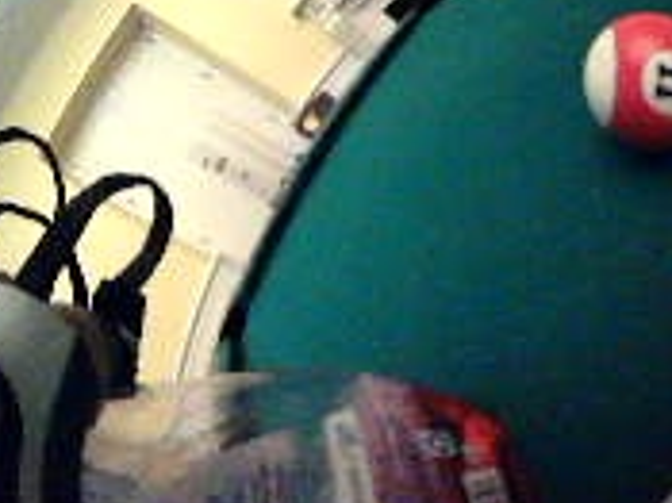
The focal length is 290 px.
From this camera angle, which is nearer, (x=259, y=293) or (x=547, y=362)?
(x=547, y=362)

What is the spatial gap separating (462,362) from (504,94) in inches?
8.20

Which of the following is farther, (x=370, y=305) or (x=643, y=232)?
(x=370, y=305)

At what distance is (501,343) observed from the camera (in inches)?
4.64

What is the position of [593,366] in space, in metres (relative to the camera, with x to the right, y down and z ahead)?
(0.091, 0.045, 0.076)

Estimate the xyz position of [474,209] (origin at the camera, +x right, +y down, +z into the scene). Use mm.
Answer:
(89, -27, 173)

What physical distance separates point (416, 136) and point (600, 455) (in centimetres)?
31.5

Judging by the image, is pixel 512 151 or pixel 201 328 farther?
pixel 201 328

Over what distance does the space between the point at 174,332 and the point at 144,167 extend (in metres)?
1.61

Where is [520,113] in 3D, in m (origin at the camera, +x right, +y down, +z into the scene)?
(0.128, -0.098, 0.165)

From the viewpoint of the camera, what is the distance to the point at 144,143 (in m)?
2.54

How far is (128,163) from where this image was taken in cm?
251.0

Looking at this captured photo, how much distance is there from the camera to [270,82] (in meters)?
2.40

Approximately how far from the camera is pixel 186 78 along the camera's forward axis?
2.54 metres

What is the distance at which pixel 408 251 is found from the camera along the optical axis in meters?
0.22

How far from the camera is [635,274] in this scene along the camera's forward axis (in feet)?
0.24

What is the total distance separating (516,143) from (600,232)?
0.09m

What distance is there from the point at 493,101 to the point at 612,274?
0.18 m

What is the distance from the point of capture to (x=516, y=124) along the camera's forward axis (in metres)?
0.17

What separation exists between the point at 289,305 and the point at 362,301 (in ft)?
0.66

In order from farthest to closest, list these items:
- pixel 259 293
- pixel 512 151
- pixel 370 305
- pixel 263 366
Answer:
pixel 259 293 → pixel 263 366 → pixel 370 305 → pixel 512 151

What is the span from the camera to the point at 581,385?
7.7 centimetres

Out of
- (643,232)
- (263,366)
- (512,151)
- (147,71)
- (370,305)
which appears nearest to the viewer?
(643,232)
